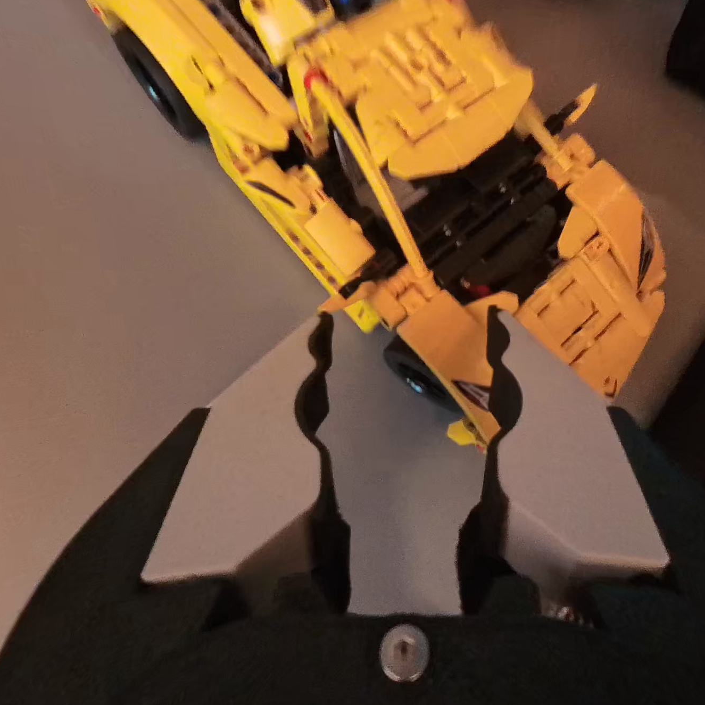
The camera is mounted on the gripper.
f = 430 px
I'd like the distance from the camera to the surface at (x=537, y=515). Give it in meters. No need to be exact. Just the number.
0.07

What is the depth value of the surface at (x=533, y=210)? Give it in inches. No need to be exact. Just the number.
6

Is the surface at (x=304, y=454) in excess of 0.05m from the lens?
Yes

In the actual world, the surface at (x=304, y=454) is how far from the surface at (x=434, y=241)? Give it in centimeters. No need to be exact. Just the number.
10

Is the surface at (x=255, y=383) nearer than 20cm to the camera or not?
Yes

